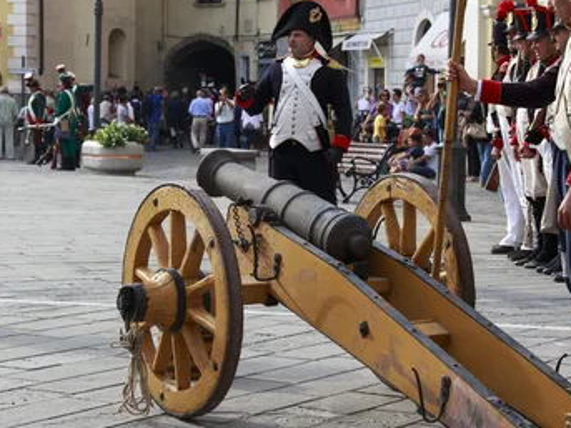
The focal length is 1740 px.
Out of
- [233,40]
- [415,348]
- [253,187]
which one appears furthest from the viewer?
[233,40]

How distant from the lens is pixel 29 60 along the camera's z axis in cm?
4701

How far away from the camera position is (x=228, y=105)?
38428 millimetres

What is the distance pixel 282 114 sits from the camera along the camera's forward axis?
34.1 ft

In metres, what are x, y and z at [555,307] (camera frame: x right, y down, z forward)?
(1.66, 0.57, 10.71)

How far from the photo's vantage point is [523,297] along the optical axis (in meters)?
11.3

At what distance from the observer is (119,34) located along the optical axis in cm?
4955

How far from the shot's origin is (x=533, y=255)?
13586mm

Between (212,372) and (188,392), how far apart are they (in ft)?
0.66

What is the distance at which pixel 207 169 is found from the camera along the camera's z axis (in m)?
8.10

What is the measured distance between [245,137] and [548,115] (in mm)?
32284

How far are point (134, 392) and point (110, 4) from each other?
42.6 metres

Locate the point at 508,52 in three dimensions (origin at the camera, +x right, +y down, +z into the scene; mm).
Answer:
(1803, -1305, 14029)

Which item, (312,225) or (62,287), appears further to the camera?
(62,287)

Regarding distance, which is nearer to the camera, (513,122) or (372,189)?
(372,189)

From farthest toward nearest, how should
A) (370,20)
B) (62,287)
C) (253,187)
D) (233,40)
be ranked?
1. (233,40)
2. (370,20)
3. (62,287)
4. (253,187)

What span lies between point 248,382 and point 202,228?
1248 millimetres

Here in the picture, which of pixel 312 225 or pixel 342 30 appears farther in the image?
pixel 342 30

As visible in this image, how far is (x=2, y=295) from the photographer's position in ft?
37.0

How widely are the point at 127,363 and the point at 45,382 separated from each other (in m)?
0.57

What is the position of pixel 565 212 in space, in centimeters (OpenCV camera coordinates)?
(111, -1, 691)

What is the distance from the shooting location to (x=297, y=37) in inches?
399

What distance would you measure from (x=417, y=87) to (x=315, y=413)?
24562 mm
